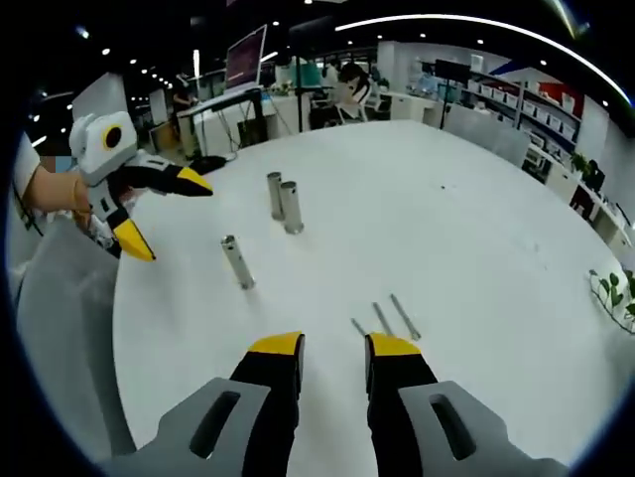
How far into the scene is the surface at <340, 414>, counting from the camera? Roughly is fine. 12 cm
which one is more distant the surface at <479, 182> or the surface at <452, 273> the surface at <479, 182>
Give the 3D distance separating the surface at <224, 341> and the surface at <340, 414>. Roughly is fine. 12 cm
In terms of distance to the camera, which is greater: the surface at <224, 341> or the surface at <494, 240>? the surface at <494, 240>
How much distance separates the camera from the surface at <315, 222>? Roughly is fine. 28 cm
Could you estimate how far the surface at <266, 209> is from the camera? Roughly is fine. 31 cm
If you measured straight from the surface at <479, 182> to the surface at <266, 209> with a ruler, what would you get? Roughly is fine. 47 cm
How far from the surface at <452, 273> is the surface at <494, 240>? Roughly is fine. 12 cm
